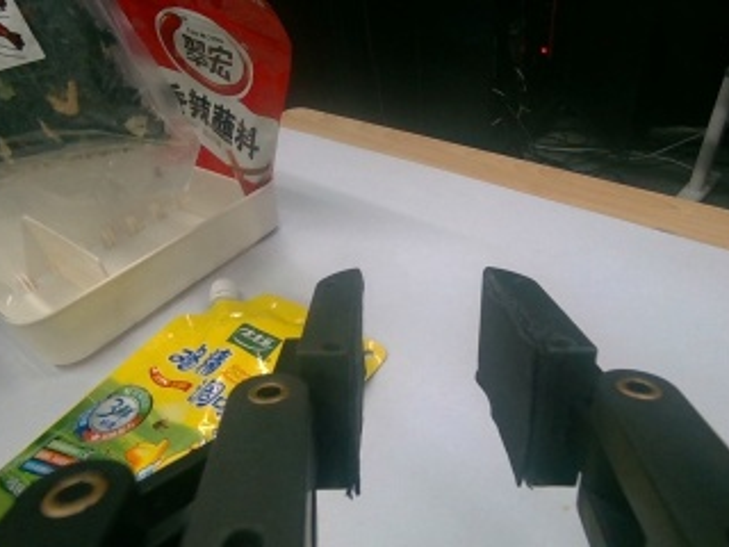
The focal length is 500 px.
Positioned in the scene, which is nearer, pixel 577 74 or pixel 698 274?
pixel 698 274

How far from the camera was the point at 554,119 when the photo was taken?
6.287ft

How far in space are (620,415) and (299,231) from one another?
400mm

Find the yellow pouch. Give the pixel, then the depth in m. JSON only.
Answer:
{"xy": [153, 395], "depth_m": 0.298}

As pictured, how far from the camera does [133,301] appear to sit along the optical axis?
356 mm

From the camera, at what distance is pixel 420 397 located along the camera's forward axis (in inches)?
11.48

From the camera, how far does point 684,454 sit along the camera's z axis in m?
0.05

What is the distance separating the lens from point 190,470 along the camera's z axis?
64mm

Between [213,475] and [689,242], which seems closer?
[213,475]

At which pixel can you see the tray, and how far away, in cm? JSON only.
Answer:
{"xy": [142, 292], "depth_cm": 35.9}

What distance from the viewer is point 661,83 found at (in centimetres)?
158.6

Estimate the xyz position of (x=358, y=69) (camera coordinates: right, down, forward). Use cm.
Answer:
(-1.6, -64.0, 155.1)

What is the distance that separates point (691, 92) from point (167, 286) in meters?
1.90

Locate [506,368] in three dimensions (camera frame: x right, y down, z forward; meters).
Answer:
(0.024, 0.016, 0.083)

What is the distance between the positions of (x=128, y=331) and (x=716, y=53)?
6.452ft

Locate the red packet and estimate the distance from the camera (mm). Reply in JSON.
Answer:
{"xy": [222, 78], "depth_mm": 374}

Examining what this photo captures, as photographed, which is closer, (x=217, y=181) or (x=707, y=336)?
(x=707, y=336)

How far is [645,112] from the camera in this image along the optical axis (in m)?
1.63

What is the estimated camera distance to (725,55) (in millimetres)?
1610

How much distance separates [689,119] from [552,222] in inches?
66.65
